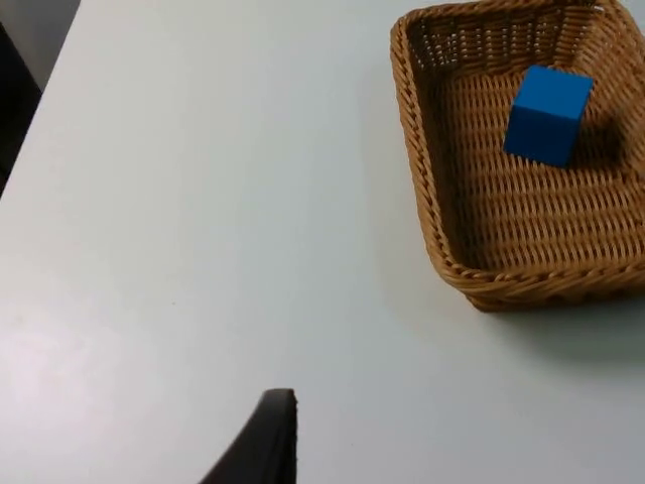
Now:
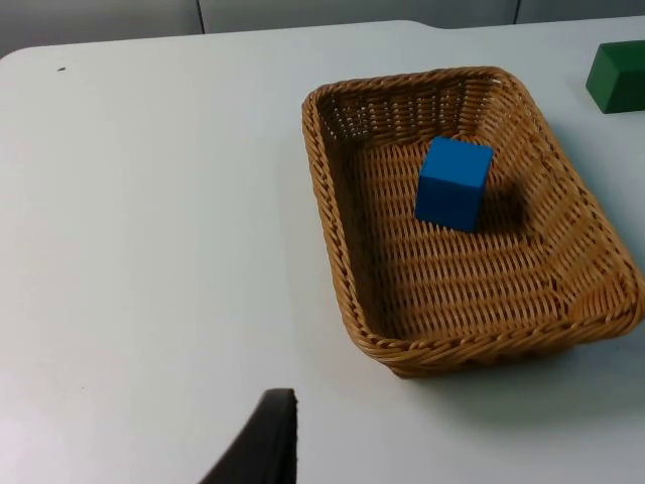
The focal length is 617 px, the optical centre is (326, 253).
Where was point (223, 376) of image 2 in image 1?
[305, 299]
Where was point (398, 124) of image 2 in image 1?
[490, 53]
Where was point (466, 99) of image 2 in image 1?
[564, 27]
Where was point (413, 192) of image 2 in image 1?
[503, 124]
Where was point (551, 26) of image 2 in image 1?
out of view
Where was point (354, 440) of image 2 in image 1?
[432, 366]
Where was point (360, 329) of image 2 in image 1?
[444, 258]
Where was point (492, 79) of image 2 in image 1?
[594, 5]
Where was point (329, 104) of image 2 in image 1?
[418, 30]
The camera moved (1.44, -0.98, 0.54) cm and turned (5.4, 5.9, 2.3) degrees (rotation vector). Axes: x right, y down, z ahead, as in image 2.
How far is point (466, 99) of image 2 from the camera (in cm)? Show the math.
In image 1: (564, 27)
Lens distortion: small
Without the rotation = (564, 27) rotated by (-5.4, -5.9, -2.3) degrees = (480, 90)
Disparity in x = 480 - 466 = 14 px
Pixels from centre = 480 - 326 = 154 px
Depth = (focal length × move right - pixels from centre × move ahead) / disparity = (617 × 1.44 - 154 × 0.54) / 14 = (888.48 - 83.16) / 14 = 805.32 / 14 = 57.5 cm
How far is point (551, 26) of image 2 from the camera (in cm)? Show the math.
In image 1: out of view, so can't triangulate
Estimated depth ≈ 73.4 cm
